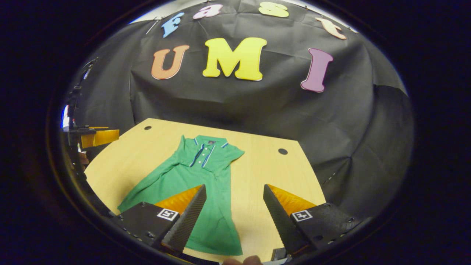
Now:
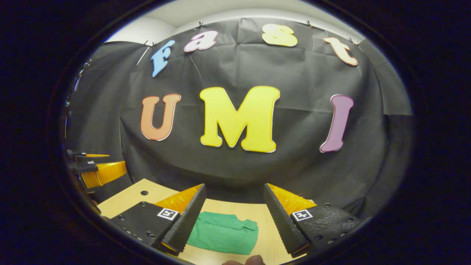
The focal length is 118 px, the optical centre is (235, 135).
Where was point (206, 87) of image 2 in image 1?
[211, 38]
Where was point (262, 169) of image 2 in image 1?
[251, 96]
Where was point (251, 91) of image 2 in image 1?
[244, 40]
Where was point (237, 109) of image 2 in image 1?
[233, 50]
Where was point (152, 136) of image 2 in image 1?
[161, 76]
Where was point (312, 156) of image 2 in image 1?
[295, 91]
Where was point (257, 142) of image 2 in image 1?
[247, 72]
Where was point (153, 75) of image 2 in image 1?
[164, 36]
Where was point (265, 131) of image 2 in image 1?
[253, 65]
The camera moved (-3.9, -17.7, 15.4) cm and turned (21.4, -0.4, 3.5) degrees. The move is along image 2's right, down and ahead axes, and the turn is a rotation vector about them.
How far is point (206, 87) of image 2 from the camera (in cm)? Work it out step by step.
Same point in image 1: (211, 38)
Lens distortion: too large to triangulate
Depth by eye ≈ 49.0 cm
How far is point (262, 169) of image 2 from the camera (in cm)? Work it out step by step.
Same point in image 1: (251, 96)
Lens distortion: too large to triangulate
Depth by eye ≈ 50.8 cm
